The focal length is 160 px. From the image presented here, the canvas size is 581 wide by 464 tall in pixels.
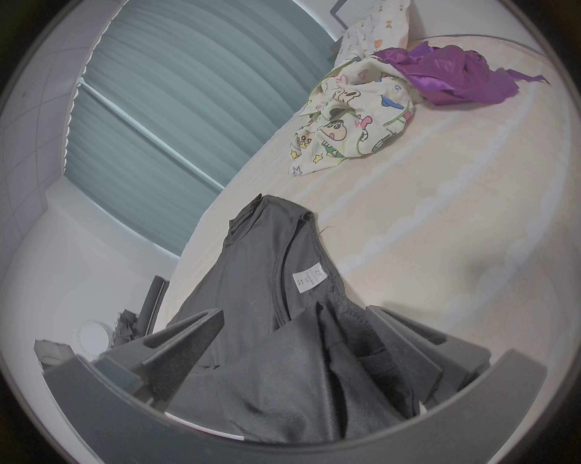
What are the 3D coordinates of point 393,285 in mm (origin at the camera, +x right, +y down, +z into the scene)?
(75, 39, 98)

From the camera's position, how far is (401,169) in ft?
0.467

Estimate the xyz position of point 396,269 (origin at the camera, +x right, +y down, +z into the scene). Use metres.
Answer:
(0.080, 0.028, 0.103)

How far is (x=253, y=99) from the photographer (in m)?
1.095

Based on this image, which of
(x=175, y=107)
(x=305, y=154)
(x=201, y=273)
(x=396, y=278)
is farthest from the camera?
(x=175, y=107)

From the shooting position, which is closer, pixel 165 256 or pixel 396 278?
pixel 396 278

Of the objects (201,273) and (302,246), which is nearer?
(302,246)

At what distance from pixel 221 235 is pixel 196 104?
1.411m

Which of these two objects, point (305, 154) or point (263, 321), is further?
point (305, 154)

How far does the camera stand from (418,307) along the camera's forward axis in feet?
0.251

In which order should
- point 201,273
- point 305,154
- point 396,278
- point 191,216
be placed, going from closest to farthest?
point 396,278, point 305,154, point 201,273, point 191,216

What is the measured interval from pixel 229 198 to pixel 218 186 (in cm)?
102.2

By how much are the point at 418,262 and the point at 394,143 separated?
0.165 m

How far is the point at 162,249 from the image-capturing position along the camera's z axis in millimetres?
2078

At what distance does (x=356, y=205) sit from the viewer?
166mm

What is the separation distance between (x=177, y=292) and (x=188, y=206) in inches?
56.50

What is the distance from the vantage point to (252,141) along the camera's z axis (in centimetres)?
134.6

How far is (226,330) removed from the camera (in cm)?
20.2

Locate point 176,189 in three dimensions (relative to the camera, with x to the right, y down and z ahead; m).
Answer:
(-1.311, -0.495, 1.539)

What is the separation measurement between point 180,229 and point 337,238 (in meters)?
2.360

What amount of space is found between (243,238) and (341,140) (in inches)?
10.49

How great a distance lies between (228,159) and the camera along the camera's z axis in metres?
1.425

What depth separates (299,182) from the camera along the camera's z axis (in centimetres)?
29.4
